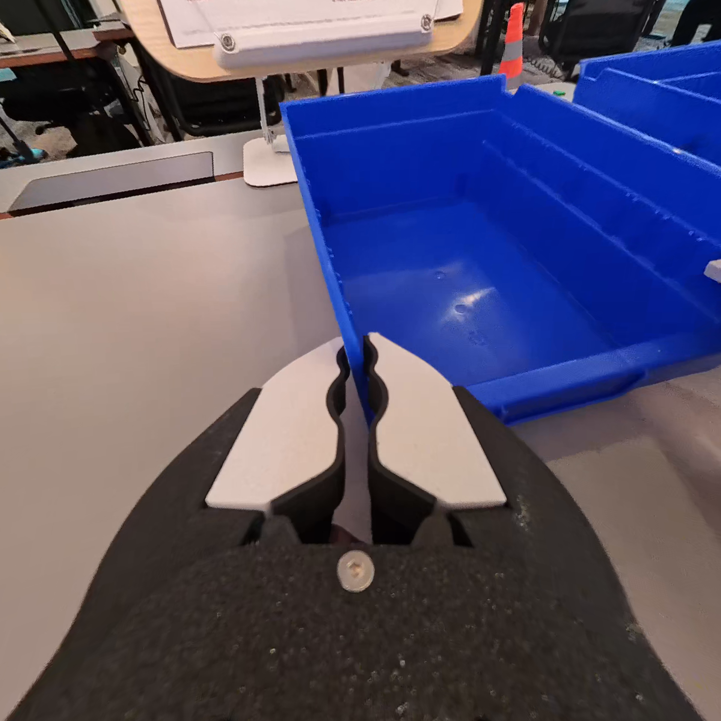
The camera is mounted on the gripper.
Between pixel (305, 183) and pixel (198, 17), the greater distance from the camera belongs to pixel (198, 17).
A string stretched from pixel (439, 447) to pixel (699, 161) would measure 0.23 m.
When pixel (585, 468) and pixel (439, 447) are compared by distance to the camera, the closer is pixel (439, 447).
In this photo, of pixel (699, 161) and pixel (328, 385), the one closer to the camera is pixel (328, 385).
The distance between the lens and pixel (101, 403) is 0.21 m.
